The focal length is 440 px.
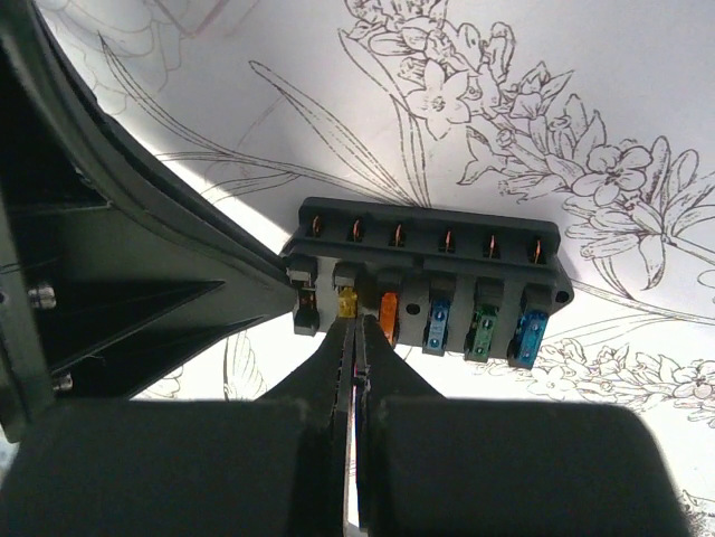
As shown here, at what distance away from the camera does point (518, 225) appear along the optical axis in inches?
6.05

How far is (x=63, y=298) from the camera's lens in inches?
3.98

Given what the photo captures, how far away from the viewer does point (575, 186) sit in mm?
147

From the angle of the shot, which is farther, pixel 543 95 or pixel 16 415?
pixel 543 95

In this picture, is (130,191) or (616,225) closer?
(130,191)

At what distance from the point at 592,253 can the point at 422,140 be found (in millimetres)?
74

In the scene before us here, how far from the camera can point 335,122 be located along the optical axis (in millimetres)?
152

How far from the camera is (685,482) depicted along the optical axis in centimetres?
21.1

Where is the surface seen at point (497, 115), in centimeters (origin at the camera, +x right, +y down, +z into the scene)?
(4.4, -5.0, 14.0)

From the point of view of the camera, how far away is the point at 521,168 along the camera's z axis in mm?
147

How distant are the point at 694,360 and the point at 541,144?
4.41 inches

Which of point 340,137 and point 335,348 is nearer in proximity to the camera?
point 335,348

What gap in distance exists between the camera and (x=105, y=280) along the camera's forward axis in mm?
105

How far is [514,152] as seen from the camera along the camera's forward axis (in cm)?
14.5

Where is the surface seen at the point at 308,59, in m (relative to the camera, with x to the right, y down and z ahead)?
(-0.017, -0.069, 0.143)

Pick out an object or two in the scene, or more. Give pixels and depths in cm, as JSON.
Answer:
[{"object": "fuse box", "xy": [458, 267], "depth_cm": 14.6}]

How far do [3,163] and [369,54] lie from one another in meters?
0.103

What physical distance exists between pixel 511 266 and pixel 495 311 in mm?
16
